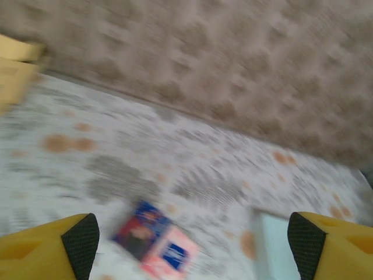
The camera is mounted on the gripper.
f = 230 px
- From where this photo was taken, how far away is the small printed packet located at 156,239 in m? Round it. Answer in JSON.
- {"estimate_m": 0.31}
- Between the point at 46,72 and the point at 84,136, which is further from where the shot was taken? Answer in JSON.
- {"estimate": "point at 46,72"}
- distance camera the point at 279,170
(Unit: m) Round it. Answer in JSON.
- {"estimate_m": 0.55}
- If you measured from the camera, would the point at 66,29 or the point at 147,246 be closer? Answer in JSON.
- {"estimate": "point at 147,246"}
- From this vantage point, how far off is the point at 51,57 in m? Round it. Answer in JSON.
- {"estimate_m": 0.46}
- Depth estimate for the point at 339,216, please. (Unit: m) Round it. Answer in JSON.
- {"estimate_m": 0.53}
